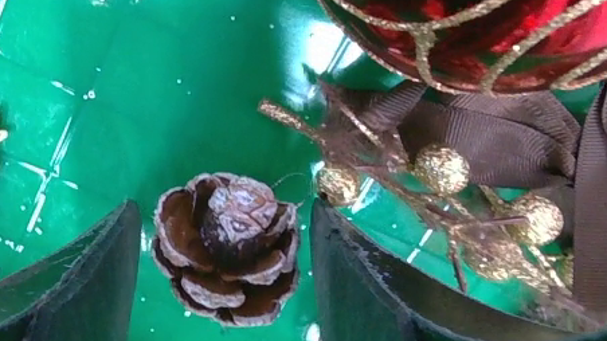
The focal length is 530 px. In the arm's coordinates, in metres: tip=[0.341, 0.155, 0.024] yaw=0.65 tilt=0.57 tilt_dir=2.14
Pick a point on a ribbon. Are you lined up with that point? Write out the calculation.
Ribbon: at (602, 168)
Where the gripper would land: (225, 214)
Error right in the image ~ 0.095 m
Error up in the image ~ 0.019 m
Image right, in the arm's axes = (cos(yaw), sin(yaw)) = (cos(0.65), sin(0.65)) = (0.796, 0.605)
Image up, in the arm's axes = (-sin(yaw), cos(yaw)) = (-0.605, 0.796)
Move = error right * image right + error up * image up = 0.095 * (0.796, 0.605) + 0.019 * (-0.605, 0.796) = (0.064, 0.073) m
New position = tip + move = (0.341, 0.155) + (0.064, 0.073) = (0.405, 0.228) m
Distance to move = sqrt(0.064**2 + 0.073**2) = 0.097 m
Lined up (within 0.02 m)? 0.097 >= 0.02, so no
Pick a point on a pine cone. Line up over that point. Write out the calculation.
Pine cone: at (226, 245)
Where the gripper would land: (225, 214)
Error right in the image ~ -0.001 m
Error up in the image ~ 0.006 m, after correcting for the viewing angle (in raw pixels, the point is below the landing spot)
Image right, in the arm's axes = (cos(yaw), sin(yaw)) = (cos(0.65), sin(0.65)) = (0.796, 0.605)
Image up, in the arm's axes = (-sin(yaw), cos(yaw)) = (-0.605, 0.796)
Move = error right * image right + error up * image up = -0.001 * (0.796, 0.605) + 0.006 * (-0.605, 0.796) = (-0.004, 0.004) m
New position = tip + move = (0.341, 0.155) + (-0.004, 0.004) = (0.337, 0.159) m
Distance to move = sqrt((-0.004)**2 + 0.004**2) = 0.006 m
Lined up before the move (within 0.02 m)? 0.006 < 0.02, so yes
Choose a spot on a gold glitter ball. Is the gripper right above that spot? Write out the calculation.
Gold glitter ball: at (441, 168)
Where the gripper would land: (225, 214)
Error right in the image ~ 0.051 m
Error up in the image ~ 0.021 m
Image right, in the arm's axes = (cos(yaw), sin(yaw)) = (cos(0.65), sin(0.65)) = (0.796, 0.605)
Image up, in the arm's axes = (-sin(yaw), cos(yaw)) = (-0.605, 0.796)
Move = error right * image right + error up * image up = 0.051 * (0.796, 0.605) + 0.021 * (-0.605, 0.796) = (0.028, 0.048) m
New position = tip + move = (0.341, 0.155) + (0.028, 0.048) = (0.369, 0.203) m
Distance to move = sqrt(0.028**2 + 0.048**2) = 0.056 m
Lined up (within 0.02 m)? 0.056 >= 0.02, so no
